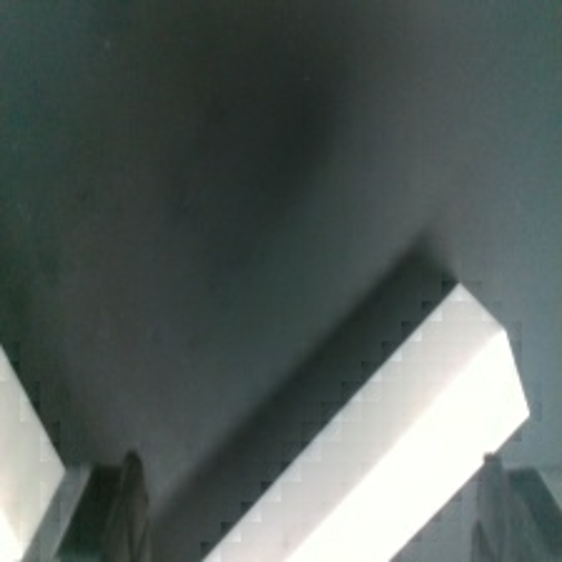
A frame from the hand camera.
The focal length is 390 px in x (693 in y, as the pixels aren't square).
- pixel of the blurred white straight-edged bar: (402, 415)
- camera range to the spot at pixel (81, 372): 14.3 centimetres
